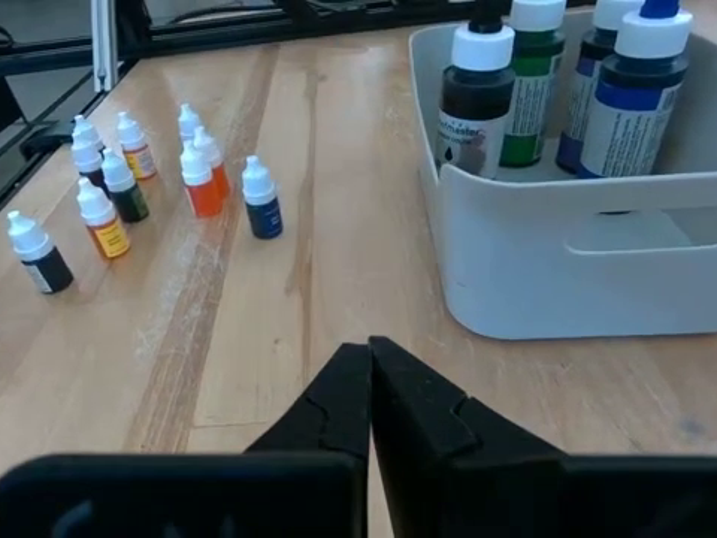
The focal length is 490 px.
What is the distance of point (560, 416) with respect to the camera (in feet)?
0.61

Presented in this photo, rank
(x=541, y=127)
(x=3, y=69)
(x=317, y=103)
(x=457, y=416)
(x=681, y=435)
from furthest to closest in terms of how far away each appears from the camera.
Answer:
(x=3, y=69), (x=317, y=103), (x=541, y=127), (x=681, y=435), (x=457, y=416)

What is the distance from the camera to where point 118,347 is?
0.737ft

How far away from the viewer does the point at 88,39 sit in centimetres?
61.5

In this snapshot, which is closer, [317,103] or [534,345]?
[534,345]

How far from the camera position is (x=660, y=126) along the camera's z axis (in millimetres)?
241

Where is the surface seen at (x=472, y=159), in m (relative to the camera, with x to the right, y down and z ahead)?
(0.058, -0.057, 0.256)

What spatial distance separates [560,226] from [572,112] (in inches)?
6.17

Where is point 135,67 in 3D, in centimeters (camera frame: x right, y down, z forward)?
(-27.4, -24.6, 57.3)

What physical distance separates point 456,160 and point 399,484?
0.21 m

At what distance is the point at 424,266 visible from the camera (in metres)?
0.26

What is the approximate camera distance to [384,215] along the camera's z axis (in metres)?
0.29

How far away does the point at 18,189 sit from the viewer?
363 mm

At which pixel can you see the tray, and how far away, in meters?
(587, 254), 0.176 meters

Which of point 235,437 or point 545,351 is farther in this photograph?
point 545,351

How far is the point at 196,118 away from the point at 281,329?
0.615 ft

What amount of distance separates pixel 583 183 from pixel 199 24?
24.26 inches

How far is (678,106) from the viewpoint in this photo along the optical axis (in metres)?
0.27
